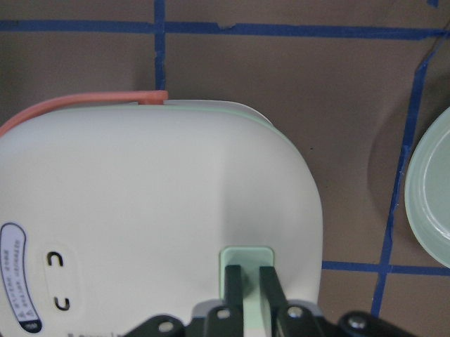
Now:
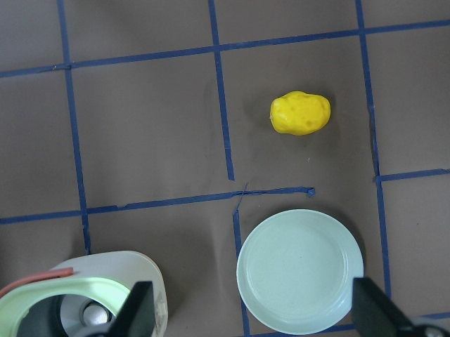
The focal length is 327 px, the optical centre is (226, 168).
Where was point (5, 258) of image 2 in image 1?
[23, 89]
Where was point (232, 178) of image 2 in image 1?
[434, 3]
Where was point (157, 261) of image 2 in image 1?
hidden
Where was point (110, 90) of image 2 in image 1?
out of view
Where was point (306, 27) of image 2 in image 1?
out of view
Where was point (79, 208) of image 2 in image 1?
[151, 20]
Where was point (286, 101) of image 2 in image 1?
out of view
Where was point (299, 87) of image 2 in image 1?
out of view
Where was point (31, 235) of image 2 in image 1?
[67, 56]
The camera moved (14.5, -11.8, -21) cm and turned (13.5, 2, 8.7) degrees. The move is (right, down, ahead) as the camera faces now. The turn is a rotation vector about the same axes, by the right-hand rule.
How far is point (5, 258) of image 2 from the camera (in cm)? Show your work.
Match in image 1: (23, 89)
Lens distortion: small
With the camera's turn undone = (23, 89) rotated by (-13.5, -2, -8.7) degrees = (7, 199)
Disparity in y = 199 − 258 = -59 px
Pixels from centre = 199 − 168 = 31 px
Depth = (focal length × move down − pixels from centre × move ahead) / disparity = (327 × (-11.8) − 31 × (-21)) / (-59) = (-3858.6 − (-651)) / (-59) = -3207.6 / (-59) = 54.4 cm
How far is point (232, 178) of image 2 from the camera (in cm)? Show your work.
Match in image 1: (434, 3)
Lens distortion: small
With the camera's turn undone = (434, 3) rotated by (-13.5, -2, -8.7) degrees = (382, 68)
Disparity in x = 382 − 232 = 150 px
Pixels from centre = 382 − 226 = 156 px
Depth = (focal length × move right − pixels from centre × move ahead) / disparity = (327 × 14.5 − 156 × (-21)) / 150 = (4741.5 − (-3276)) / 150 = 8017.5 / 150 = 53.5 cm
